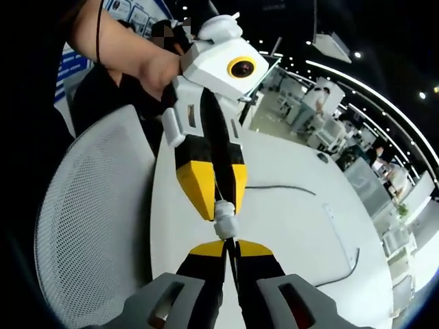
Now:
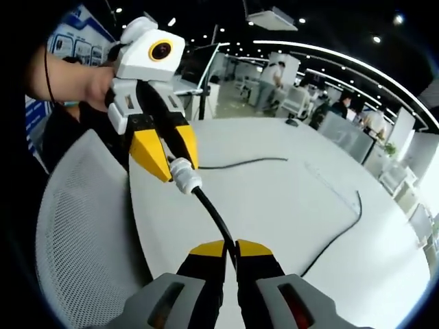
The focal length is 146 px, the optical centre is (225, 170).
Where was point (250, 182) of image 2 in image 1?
[270, 209]
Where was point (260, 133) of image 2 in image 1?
[291, 160]
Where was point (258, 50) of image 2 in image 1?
[308, 71]
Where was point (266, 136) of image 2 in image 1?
[296, 165]
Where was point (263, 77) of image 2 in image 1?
[305, 98]
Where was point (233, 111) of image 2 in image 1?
[268, 122]
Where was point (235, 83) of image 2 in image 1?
[278, 97]
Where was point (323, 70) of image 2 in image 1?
[364, 109]
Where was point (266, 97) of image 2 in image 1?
[304, 121]
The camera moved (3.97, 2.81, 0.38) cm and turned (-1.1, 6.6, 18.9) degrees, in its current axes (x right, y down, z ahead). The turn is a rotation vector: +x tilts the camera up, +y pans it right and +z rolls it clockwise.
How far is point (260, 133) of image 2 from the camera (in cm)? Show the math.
Same point in image 1: (291, 160)
Lens distortion: too large to triangulate
Depth ≈ 65.4 cm
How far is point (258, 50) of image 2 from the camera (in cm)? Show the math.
Same point in image 1: (308, 71)
Lens distortion: too large to triangulate
Depth ≈ 405.5 cm
